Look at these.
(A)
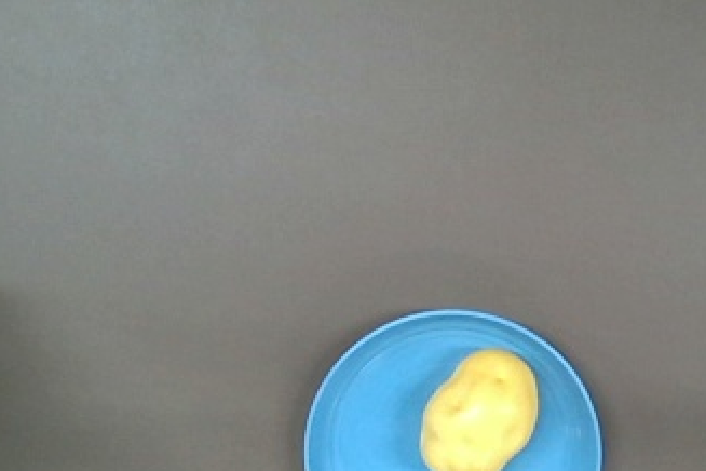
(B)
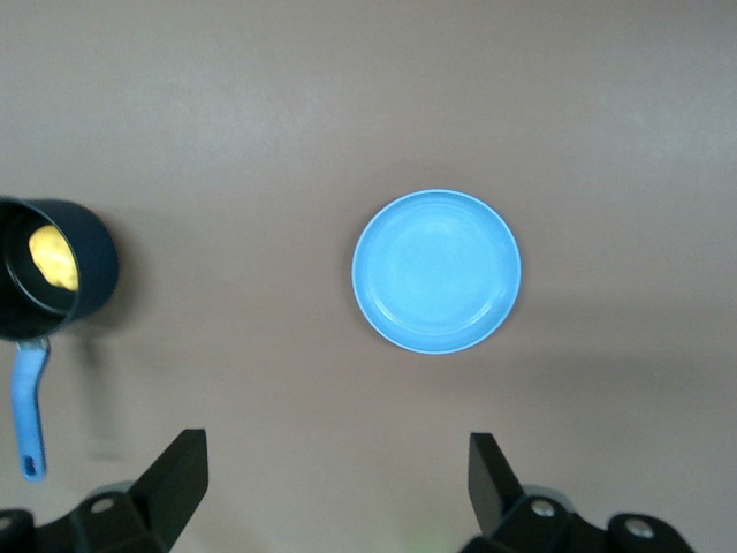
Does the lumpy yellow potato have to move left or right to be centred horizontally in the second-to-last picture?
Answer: left
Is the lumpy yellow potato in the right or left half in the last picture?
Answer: left
